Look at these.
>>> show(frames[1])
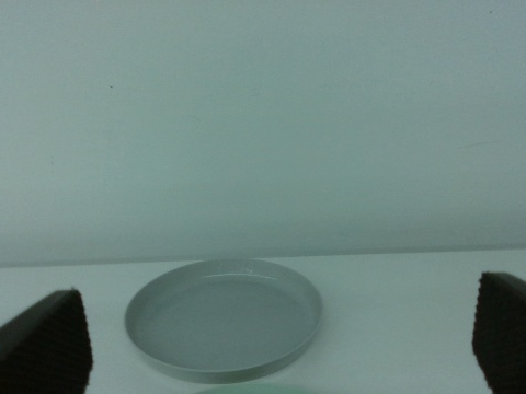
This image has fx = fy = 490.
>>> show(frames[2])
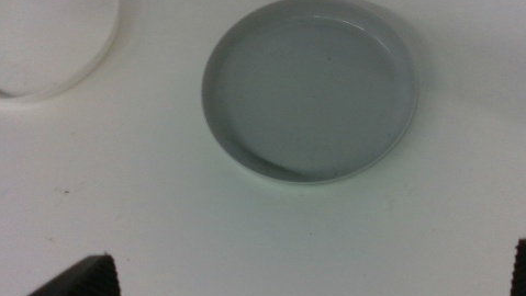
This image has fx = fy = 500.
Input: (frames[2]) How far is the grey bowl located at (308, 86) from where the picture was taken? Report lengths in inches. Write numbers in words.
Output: eighteen inches
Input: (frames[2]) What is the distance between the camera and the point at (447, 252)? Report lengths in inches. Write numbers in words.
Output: fifteen inches
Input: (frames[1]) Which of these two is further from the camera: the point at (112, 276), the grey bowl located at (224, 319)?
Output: the point at (112, 276)
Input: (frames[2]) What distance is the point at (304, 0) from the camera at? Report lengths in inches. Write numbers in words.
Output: nineteen inches
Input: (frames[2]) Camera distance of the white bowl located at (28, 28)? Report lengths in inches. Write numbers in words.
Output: twenty-one inches
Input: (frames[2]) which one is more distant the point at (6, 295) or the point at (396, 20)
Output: the point at (396, 20)
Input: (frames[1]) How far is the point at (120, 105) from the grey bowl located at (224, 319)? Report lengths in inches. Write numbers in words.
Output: twelve inches
